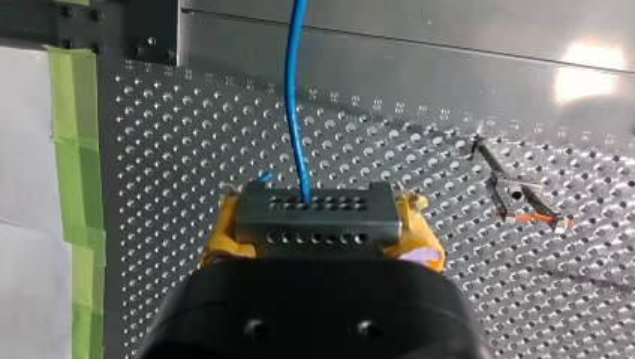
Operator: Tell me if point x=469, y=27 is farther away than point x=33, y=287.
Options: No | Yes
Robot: No
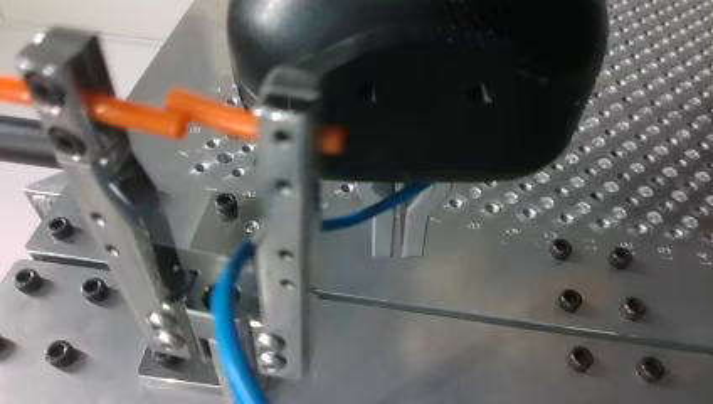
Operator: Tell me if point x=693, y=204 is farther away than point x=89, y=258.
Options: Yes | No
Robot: Yes
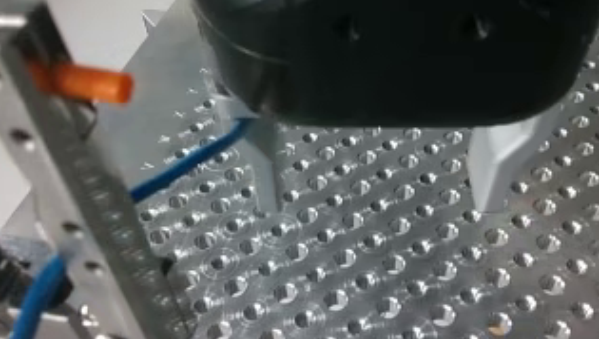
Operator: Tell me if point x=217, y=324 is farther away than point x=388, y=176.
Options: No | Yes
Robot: No
